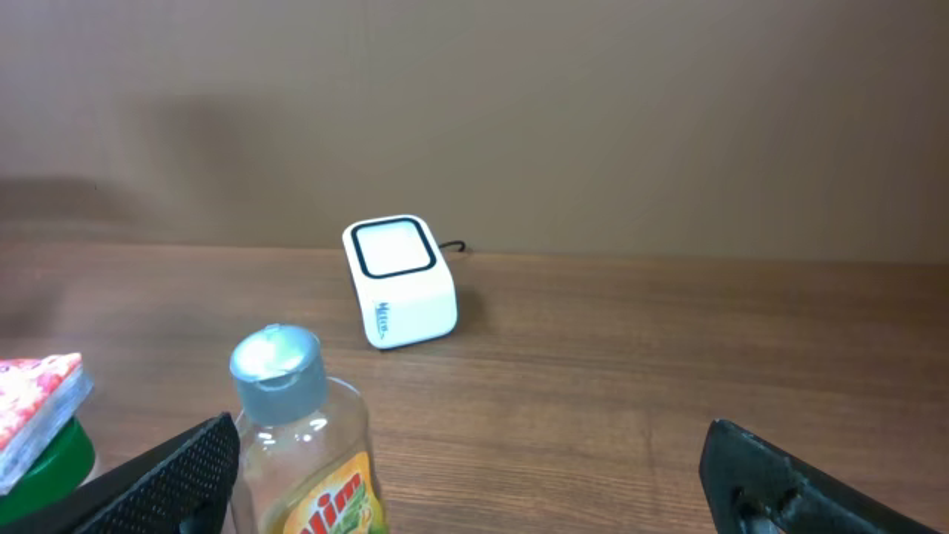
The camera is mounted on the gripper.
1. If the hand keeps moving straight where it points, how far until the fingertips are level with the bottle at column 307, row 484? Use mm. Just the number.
57
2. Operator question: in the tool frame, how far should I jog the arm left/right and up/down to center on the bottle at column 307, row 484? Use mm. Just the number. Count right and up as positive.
[-61, -78]
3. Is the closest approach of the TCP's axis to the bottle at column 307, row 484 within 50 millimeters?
no
